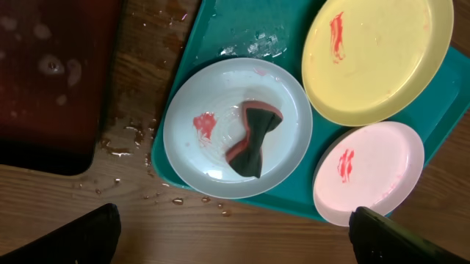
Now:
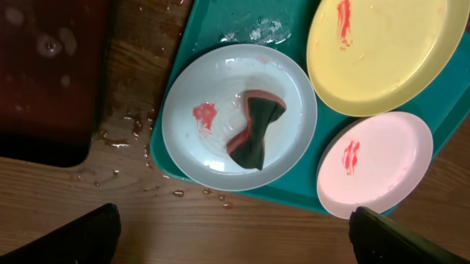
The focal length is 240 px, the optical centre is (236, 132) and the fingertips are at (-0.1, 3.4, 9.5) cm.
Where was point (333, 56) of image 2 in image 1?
[327, 68]
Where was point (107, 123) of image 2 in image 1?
[110, 133]
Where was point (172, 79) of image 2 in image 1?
[174, 91]
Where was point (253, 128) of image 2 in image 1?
[252, 137]
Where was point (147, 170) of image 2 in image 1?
[148, 178]
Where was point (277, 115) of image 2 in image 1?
[274, 125]
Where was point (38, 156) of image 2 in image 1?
[42, 165]
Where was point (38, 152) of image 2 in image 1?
[42, 160]
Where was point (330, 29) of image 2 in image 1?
[323, 44]
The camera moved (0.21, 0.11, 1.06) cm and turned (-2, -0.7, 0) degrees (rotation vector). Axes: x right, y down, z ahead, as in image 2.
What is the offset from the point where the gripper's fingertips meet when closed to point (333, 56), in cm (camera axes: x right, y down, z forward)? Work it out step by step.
In image 1: (327, 68)
Lens distortion: small
With the camera's turn undone = (327, 68) rotated by (2, 0.7, 0) degrees = (331, 59)
Shift in y = 59 - 56 = 3 px, too small to triangulate
Estimated depth ~ 28.1 cm
Right of the camera ~ 11.6 cm
Down from the camera ~ -9.1 cm
From the fingertips = (right, down, depth) - fingertips = (11.6, -9.1, 28.1) - (-0.1, 3.4, 9.5) = (11.7, -12.5, 18.6) cm
Between the fingers? no
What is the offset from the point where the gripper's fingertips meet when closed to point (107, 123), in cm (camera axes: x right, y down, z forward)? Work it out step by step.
In image 1: (110, 133)
Lens distortion: small
With the camera's turn undone = (110, 133) rotated by (2, 0.7, 0) degrees = (114, 125)
Shift in x = 114 - 107 = 7 px, too small to triangulate
Estimated depth ~ 27.6 cm
Right of the camera = (x - centre x) * depth / focal length = (107 - 236) * 27.6 / 240 = -14.8 cm
Down from the camera = (y - centre y) * depth / focal length = (123 - 132) * 27.6 / 240 = -1.0 cm
From the fingertips = (right, down, depth) - fingertips = (-14.8, -1.0, 27.6) - (-0.1, 3.4, 9.5) = (-14.7, -4.4, 18.1) cm
Between the fingers? no
